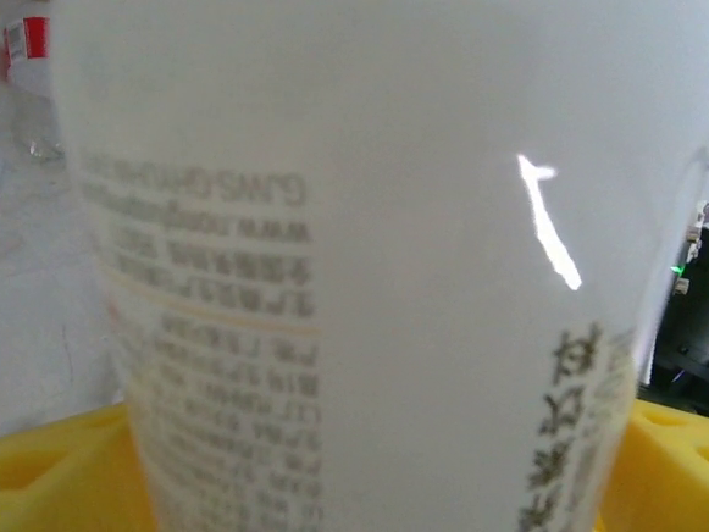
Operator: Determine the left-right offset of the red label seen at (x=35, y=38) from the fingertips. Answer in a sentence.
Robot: I need to move sideways to line up with the red label seen at (x=35, y=38), and the move is 23.9 cm left.
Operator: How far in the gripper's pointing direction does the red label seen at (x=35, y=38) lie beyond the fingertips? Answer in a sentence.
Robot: Along the gripper's pointing direction, the red label seen at (x=35, y=38) lies ahead of the fingertips by 29.6 cm.
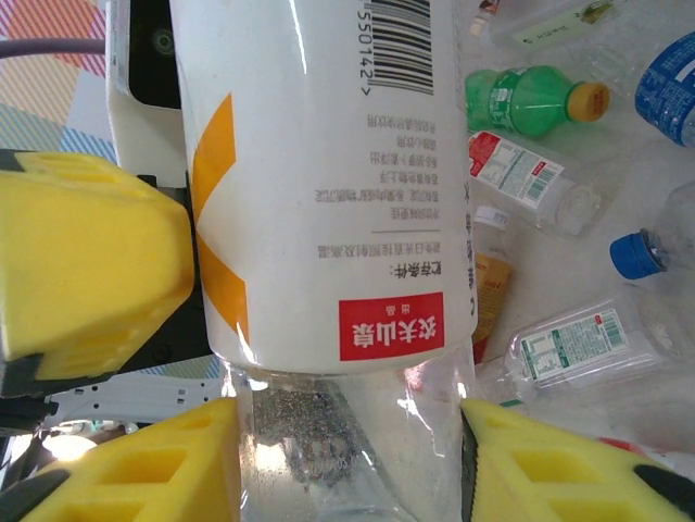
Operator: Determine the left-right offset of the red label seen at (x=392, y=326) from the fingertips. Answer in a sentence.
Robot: I need to move sideways to line up with the red label seen at (x=392, y=326), and the move is 0.7 cm right.
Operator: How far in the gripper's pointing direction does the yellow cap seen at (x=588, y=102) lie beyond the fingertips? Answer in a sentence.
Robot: Along the gripper's pointing direction, the yellow cap seen at (x=588, y=102) lies ahead of the fingertips by 29.5 cm.
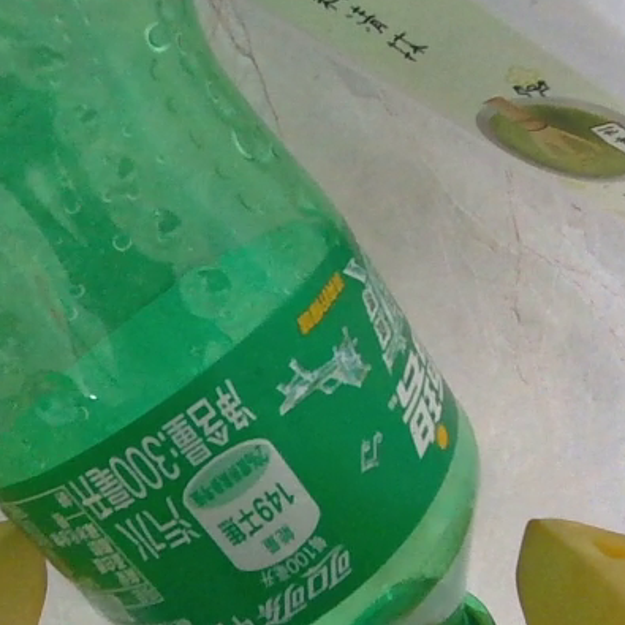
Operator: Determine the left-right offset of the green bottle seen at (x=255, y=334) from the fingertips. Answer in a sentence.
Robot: I need to move sideways to line up with the green bottle seen at (x=255, y=334), and the move is 0.3 cm left.
